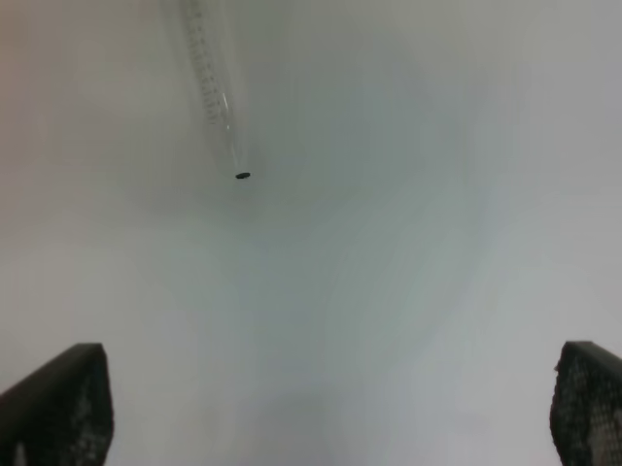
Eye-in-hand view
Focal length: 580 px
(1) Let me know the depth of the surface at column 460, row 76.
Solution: 11.9 inches.
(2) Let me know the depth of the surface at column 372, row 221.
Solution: 12.2 inches.
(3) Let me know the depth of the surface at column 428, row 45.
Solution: 11.8 inches.
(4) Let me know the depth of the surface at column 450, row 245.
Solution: 12.3 inches.
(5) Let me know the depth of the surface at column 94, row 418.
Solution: 4.4 inches.
